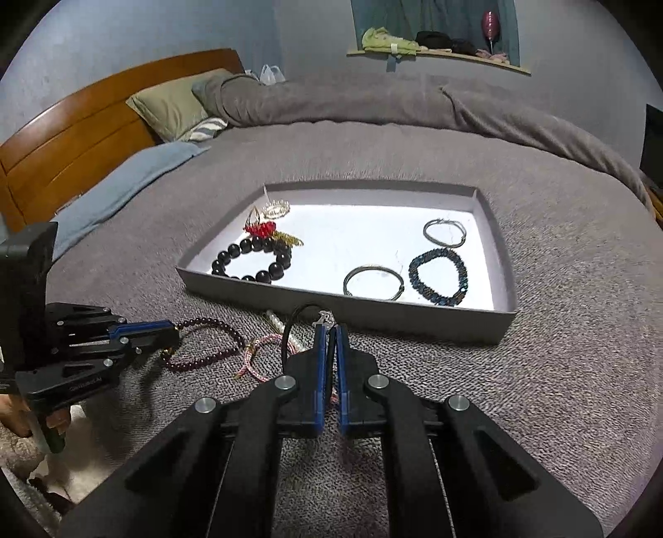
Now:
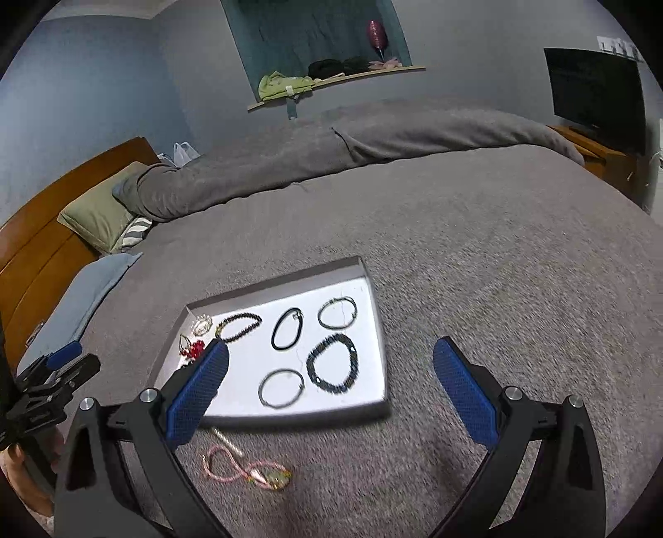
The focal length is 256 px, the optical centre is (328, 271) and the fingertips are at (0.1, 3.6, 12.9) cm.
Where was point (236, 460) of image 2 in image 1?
[293, 358]
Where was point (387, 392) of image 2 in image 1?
[512, 309]
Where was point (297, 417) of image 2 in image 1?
[397, 308]
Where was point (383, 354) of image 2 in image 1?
[504, 276]
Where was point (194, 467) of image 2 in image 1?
[226, 358]
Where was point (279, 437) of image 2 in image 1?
[362, 339]
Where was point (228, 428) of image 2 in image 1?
[293, 315]
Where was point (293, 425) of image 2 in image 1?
[384, 328]
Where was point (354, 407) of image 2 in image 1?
[473, 311]
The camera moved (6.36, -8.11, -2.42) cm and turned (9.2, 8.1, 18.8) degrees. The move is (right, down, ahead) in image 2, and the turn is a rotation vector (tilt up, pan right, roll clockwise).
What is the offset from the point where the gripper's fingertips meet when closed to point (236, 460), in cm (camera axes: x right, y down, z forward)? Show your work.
Same point in image 1: (293, 358)
Lens distortion: too large to triangulate
Depth ~ 17.6 cm
Right of the camera ~ -8.5 cm
Down from the camera ~ 17.4 cm
From the fingertips = (right, down, depth) - fingertips = (-8.5, 17.4, 17.6) - (0.1, 3.6, 12.9) = (-8.6, 13.8, 4.7) cm
Between the fingers? no
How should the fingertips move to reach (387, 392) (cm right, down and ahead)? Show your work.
Same point in image 1: (512, 309)
Lens distortion: too large to triangulate
Depth ~ 17.4 cm
Right of the camera ~ 4.4 cm
Down from the camera ~ 9.1 cm
From the fingertips = (right, down, depth) - fingertips = (4.4, 9.1, 17.4) - (0.1, 3.6, 12.9) = (4.3, 5.5, 4.5) cm
Between the fingers? no
